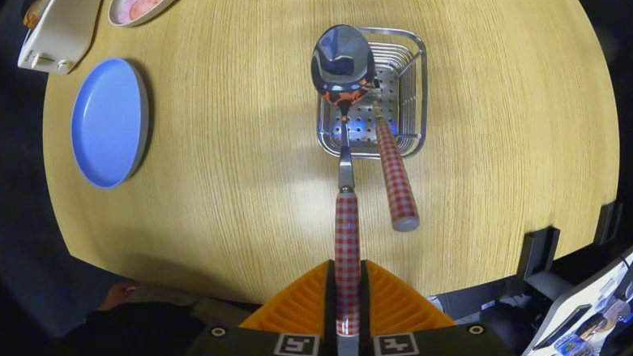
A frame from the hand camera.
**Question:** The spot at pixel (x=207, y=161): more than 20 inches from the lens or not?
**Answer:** No.

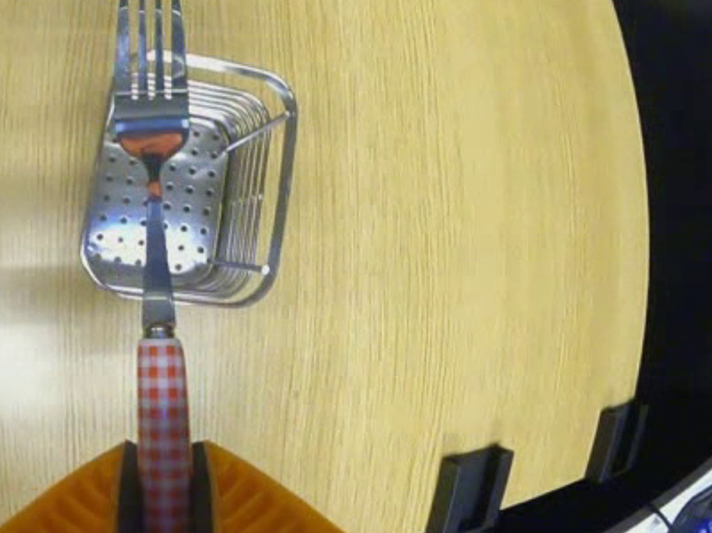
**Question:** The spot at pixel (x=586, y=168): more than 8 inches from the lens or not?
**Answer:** Yes.

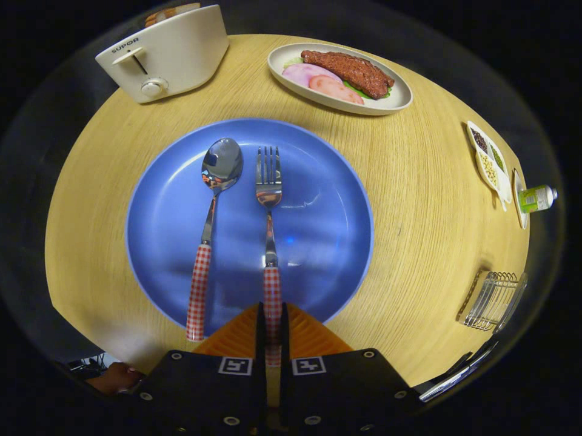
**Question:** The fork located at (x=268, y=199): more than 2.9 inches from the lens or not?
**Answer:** Yes.

